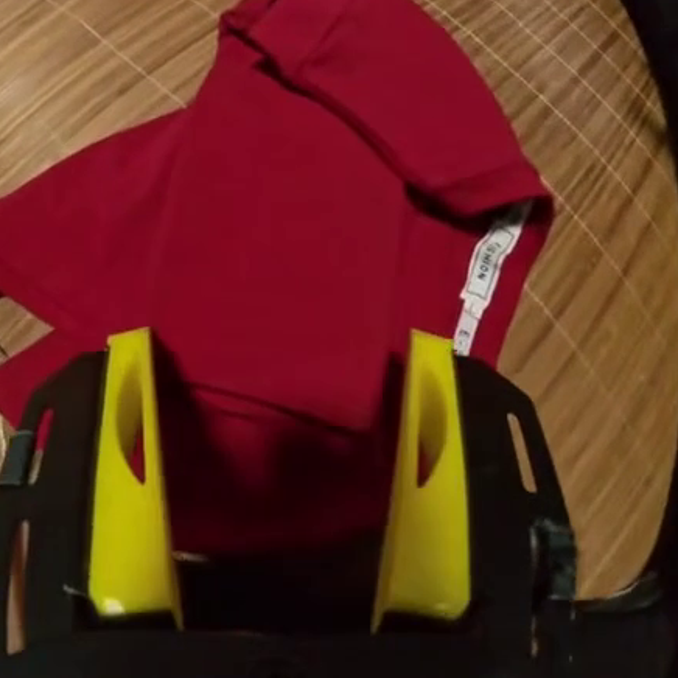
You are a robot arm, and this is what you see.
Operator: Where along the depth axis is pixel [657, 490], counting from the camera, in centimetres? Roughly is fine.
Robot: 28 cm, roughly.
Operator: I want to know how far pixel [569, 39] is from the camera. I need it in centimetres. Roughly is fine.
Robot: Close to 31 cm.
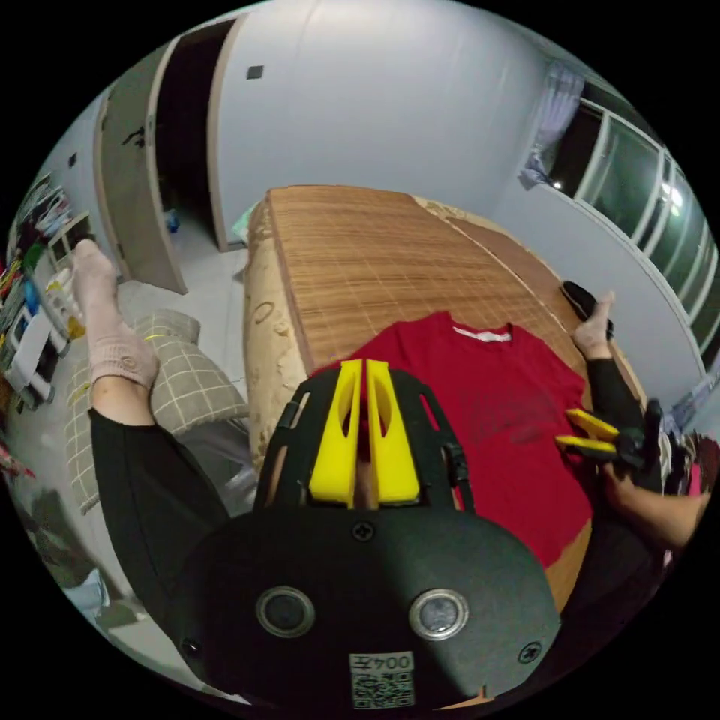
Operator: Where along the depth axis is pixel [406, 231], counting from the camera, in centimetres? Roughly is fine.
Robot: 66 cm, roughly.
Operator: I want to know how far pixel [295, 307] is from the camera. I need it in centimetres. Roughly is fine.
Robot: Close to 34 cm.
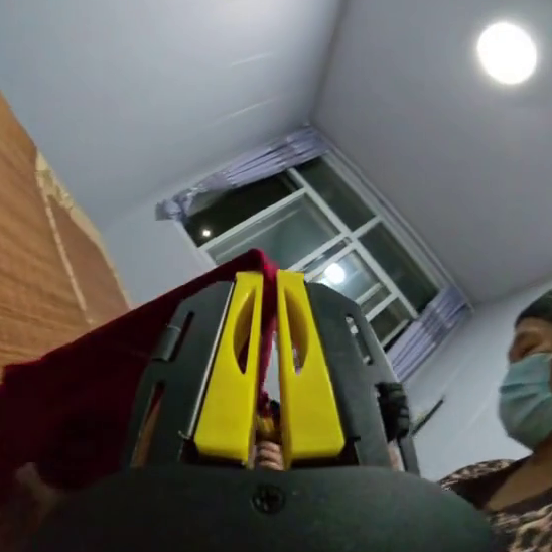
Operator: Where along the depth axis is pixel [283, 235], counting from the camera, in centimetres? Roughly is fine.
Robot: 324 cm, roughly.
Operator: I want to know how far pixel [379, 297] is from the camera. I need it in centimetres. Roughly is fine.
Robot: Close to 314 cm.
